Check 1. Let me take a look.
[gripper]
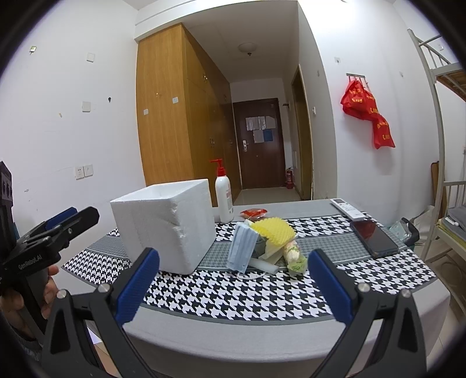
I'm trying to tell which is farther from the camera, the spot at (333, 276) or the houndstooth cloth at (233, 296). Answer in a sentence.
Ranking the spot at (333, 276) and the houndstooth cloth at (233, 296) by depth, the farther comes out as the houndstooth cloth at (233, 296).
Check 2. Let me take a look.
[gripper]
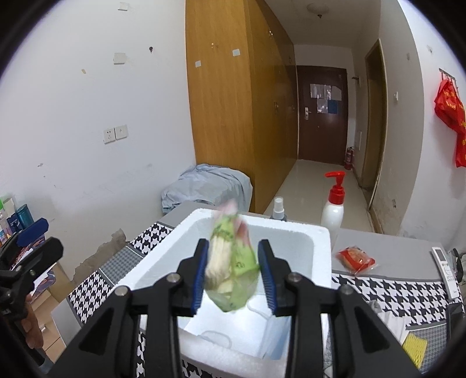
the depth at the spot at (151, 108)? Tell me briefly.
The spot at (151, 108) sits 1.065 m from the camera.
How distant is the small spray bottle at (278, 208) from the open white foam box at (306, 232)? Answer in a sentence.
The distance of the open white foam box at (306, 232) from the small spray bottle at (278, 208) is about 0.149 m.
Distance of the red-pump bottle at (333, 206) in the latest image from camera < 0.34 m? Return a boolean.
true
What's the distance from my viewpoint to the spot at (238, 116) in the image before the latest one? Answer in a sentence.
Seen from the camera, the spot at (238, 116) in the image before the latest one lies at a depth of 3.719 m.
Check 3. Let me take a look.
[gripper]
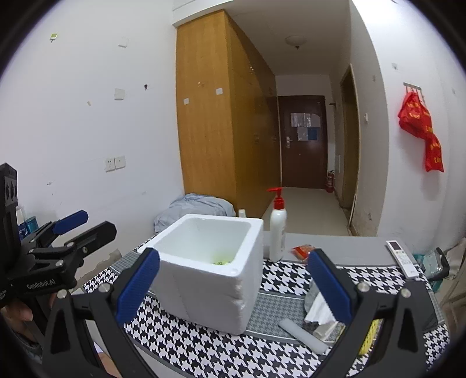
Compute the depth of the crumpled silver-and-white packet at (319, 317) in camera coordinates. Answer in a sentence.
Relative to the camera, the crumpled silver-and-white packet at (319, 317) sits at a depth of 0.227 m.
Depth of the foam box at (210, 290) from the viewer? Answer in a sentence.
The camera sees the foam box at (210, 290) at a depth of 0.222 m.
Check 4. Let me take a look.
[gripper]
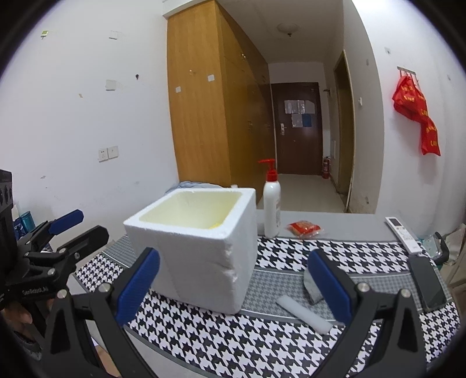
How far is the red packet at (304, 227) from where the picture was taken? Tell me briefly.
The depth of the red packet at (304, 227) is 0.432 m.
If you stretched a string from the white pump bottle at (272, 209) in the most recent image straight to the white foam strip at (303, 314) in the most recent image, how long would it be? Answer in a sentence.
The white pump bottle at (272, 209) in the most recent image and the white foam strip at (303, 314) in the most recent image are 0.252 m apart.
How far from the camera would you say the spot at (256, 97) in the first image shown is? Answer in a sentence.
The range from the camera to the spot at (256, 97) in the first image shown is 3.522 m.
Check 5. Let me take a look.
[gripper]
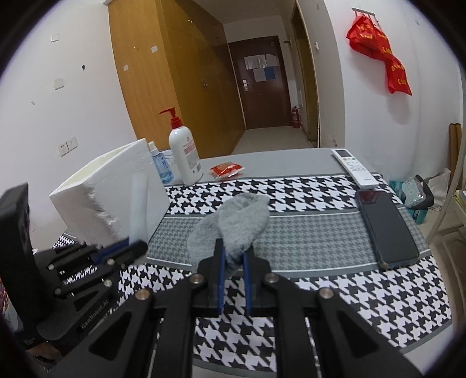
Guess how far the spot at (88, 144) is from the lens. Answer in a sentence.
The z-distance from the camera to the spot at (88, 144) is 1.010 m.
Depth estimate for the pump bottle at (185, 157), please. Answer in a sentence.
In camera coordinates, the pump bottle at (185, 157) has a depth of 0.402 m.
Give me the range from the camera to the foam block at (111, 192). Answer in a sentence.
The estimated depth of the foam block at (111, 192) from the camera is 0.218 m.
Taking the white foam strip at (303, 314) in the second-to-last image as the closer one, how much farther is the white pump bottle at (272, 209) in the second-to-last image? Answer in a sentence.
The white pump bottle at (272, 209) in the second-to-last image is farther from the camera than the white foam strip at (303, 314) in the second-to-last image by 0.198 m.
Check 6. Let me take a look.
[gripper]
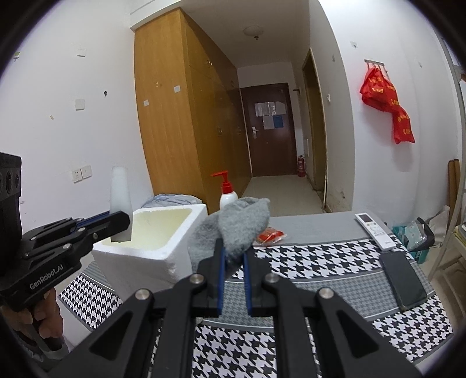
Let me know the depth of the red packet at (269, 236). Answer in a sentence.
In camera coordinates, the red packet at (269, 236) has a depth of 0.442 m.
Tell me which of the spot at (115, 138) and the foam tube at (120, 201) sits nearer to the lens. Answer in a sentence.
In the comparison between the spot at (115, 138) and the foam tube at (120, 201), the closer to the camera is the foam tube at (120, 201).
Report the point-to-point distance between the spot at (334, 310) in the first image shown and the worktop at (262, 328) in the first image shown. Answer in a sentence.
The direct distance between the spot at (334, 310) in the first image shown and the worktop at (262, 328) in the first image shown works out to 0.175 m.
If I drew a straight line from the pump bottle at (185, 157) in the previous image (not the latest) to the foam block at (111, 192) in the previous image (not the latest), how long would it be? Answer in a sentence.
The pump bottle at (185, 157) in the previous image (not the latest) and the foam block at (111, 192) in the previous image (not the latest) are 0.214 m apart.
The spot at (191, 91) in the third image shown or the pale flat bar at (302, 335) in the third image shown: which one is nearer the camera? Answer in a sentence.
In the depth comparison of the spot at (191, 91) in the third image shown and the pale flat bar at (302, 335) in the third image shown, the closer one is the pale flat bar at (302, 335) in the third image shown.
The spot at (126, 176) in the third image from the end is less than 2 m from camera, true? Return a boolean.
true
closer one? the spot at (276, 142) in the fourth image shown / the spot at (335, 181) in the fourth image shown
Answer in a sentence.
In the depth comparison of the spot at (276, 142) in the fourth image shown and the spot at (335, 181) in the fourth image shown, the closer one is the spot at (335, 181) in the fourth image shown.
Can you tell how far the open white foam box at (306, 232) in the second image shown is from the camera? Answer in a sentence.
The estimated depth of the open white foam box at (306, 232) in the second image shown from the camera is 0.185 m.
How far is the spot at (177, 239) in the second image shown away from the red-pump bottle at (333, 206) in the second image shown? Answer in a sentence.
The distance from the spot at (177, 239) in the second image shown to the red-pump bottle at (333, 206) in the second image shown is 0.237 m.
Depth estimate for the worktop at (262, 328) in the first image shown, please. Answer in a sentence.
The worktop at (262, 328) in the first image shown lies at roughly 0.192 m from the camera.
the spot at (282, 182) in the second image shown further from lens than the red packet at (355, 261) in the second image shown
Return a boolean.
true
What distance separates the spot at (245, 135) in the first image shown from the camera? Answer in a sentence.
The distance from the camera to the spot at (245, 135) in the first image shown is 3.812 m.
